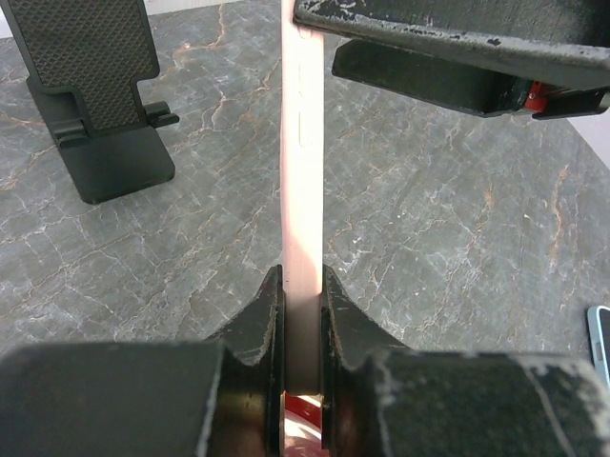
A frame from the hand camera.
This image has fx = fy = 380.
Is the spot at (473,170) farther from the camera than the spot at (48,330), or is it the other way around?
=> spot at (473,170)
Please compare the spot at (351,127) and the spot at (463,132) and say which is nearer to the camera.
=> spot at (351,127)
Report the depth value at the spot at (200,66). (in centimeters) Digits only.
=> 35.1
